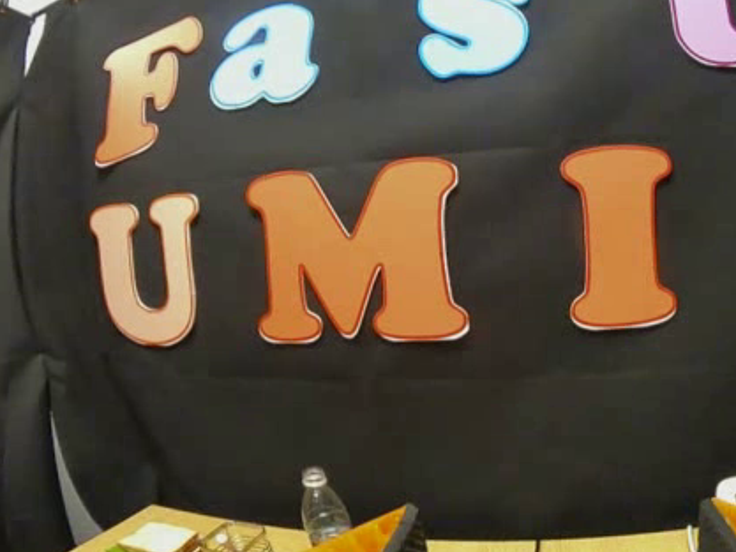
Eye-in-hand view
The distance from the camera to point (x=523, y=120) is 782mm.
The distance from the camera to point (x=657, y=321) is 724mm.
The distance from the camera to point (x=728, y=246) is 685mm.
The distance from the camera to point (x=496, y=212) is 797mm.
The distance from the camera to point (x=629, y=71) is 730mm.
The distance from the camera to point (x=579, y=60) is 752mm.
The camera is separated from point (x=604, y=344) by 750mm.
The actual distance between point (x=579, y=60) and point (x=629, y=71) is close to 78mm.
